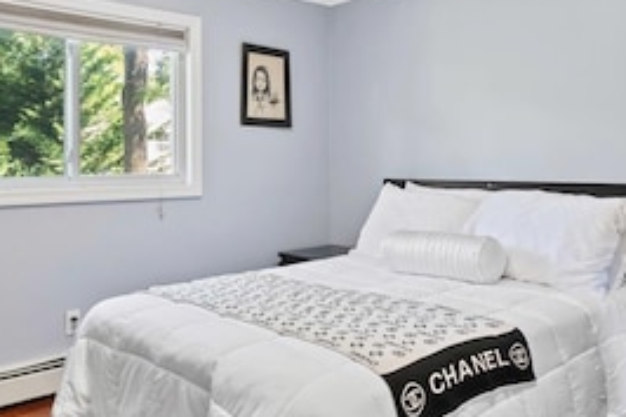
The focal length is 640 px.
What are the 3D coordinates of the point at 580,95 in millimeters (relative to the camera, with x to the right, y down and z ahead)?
(1295, -561, 3178)

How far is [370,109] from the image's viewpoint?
164 inches

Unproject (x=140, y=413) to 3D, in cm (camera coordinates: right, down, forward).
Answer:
(-54, 63, 199)

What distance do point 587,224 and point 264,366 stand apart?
5.45 ft

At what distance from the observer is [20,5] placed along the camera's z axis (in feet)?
9.54

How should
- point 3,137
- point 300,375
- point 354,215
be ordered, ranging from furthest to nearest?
point 354,215 > point 3,137 > point 300,375

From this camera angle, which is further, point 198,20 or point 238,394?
point 198,20

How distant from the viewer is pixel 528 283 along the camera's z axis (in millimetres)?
2709

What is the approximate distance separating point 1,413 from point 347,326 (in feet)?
6.20

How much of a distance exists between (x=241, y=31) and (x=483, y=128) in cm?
155

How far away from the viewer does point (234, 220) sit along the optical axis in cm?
388

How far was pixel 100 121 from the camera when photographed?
3.37 m

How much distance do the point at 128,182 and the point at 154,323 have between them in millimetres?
1530

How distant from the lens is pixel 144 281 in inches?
136

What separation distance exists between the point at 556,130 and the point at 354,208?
1.45 meters

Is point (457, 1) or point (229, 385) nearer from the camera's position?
point (229, 385)

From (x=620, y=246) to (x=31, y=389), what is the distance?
272 centimetres

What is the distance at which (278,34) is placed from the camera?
406cm

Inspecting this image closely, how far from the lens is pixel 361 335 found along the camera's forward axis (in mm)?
1890

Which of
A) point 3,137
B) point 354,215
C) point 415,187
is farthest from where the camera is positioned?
point 354,215

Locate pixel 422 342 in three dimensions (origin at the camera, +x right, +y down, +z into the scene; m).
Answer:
(0.30, 0.37, 1.86)

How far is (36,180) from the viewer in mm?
3101

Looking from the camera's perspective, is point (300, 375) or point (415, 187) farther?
point (415, 187)
